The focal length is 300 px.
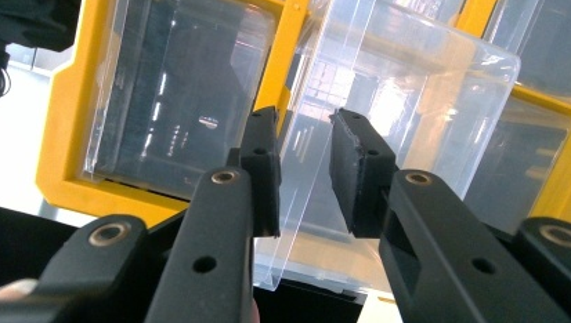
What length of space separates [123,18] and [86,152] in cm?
7.1

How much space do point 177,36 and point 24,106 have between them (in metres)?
2.039

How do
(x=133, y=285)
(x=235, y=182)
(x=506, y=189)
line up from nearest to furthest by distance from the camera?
(x=133, y=285), (x=235, y=182), (x=506, y=189)

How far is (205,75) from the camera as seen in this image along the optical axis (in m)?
0.165

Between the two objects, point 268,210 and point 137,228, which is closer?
point 137,228

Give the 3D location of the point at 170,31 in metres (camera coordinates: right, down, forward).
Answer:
(-0.061, -0.070, 0.160)

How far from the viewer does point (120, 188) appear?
0.165m

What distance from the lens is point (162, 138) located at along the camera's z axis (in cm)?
16.9

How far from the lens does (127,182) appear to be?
0.557 feet

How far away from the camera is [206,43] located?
163 millimetres

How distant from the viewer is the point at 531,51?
171mm

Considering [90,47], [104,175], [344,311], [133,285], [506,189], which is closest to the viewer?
[133,285]

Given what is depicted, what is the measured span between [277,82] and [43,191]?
134mm

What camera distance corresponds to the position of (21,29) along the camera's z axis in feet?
4.090

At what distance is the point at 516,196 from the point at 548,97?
62mm

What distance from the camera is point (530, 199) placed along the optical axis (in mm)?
191

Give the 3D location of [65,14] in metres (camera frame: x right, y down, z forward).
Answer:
(-0.912, -0.611, 1.231)

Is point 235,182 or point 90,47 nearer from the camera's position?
point 235,182

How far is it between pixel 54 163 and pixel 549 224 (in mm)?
196

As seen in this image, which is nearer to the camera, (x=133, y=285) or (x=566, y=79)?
(x=133, y=285)

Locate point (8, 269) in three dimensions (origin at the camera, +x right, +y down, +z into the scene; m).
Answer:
(-0.873, 0.343, 0.936)

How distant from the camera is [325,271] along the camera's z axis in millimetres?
170

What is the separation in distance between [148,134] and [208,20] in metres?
0.071
